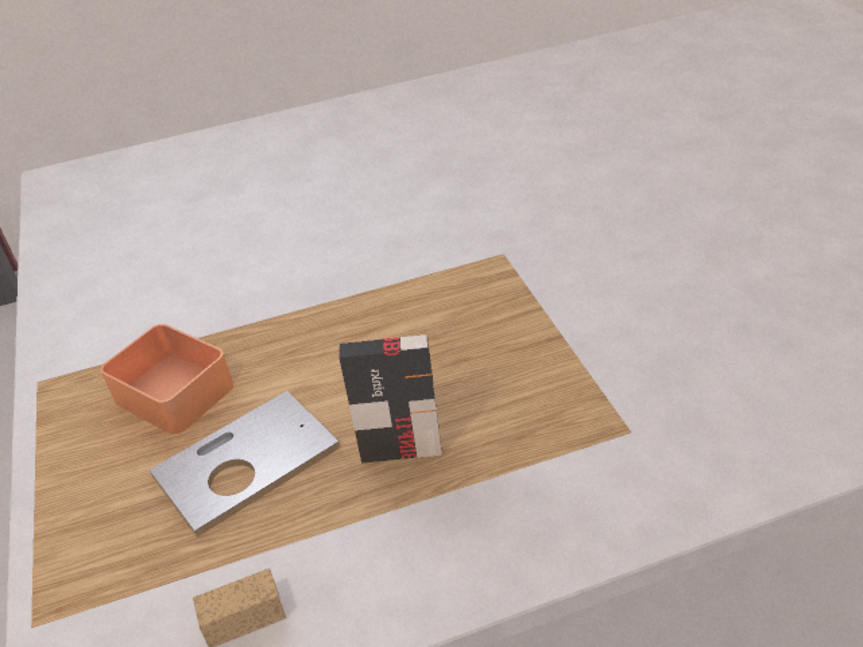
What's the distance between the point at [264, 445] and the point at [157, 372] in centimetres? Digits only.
19.7
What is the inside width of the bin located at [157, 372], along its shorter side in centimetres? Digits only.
8.8
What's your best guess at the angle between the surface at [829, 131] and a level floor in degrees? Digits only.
0
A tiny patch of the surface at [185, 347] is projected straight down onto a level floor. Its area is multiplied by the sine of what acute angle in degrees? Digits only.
0
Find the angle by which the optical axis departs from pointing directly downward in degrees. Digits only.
50
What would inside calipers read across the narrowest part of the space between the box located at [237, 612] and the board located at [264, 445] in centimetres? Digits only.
9.0
